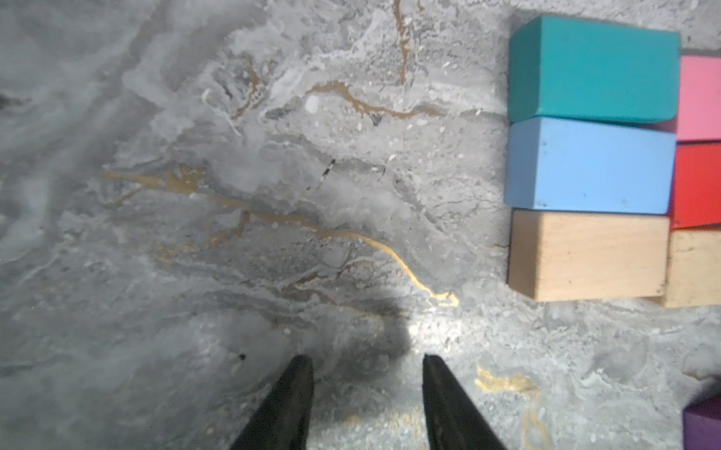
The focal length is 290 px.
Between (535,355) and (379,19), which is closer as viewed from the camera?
(379,19)

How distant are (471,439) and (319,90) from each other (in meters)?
0.094

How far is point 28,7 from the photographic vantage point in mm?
75

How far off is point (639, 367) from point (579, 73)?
5.03 inches

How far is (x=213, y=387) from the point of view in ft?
0.316

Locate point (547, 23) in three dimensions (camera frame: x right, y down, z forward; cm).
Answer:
(6.0, -6.0, 8.7)

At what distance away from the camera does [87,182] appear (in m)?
0.083

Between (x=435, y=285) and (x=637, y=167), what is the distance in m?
0.082

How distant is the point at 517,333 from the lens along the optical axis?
0.117 meters

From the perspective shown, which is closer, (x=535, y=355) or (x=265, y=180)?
(x=265, y=180)

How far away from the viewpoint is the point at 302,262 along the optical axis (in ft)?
0.318

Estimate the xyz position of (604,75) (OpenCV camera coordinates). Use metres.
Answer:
(0.083, -0.047, 0.093)

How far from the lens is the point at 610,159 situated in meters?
0.097

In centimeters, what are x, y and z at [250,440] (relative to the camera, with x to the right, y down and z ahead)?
(-2.3, 4.3, 6.5)

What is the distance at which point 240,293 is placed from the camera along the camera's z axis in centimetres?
9.4

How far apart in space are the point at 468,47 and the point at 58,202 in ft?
0.436

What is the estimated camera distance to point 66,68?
78 mm

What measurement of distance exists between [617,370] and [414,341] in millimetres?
100

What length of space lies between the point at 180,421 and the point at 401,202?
0.096 meters

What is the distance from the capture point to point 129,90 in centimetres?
8.2

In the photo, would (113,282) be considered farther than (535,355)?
No
